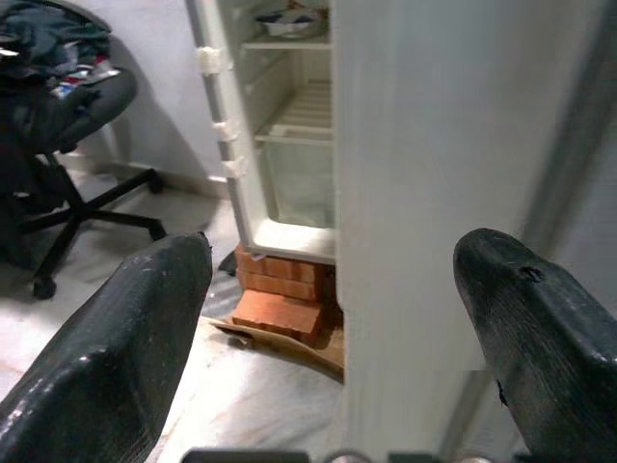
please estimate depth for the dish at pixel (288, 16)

68 centimetres.

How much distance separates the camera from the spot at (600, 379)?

6 centimetres.

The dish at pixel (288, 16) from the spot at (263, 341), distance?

69 centimetres.

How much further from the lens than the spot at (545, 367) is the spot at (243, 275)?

90 centimetres.

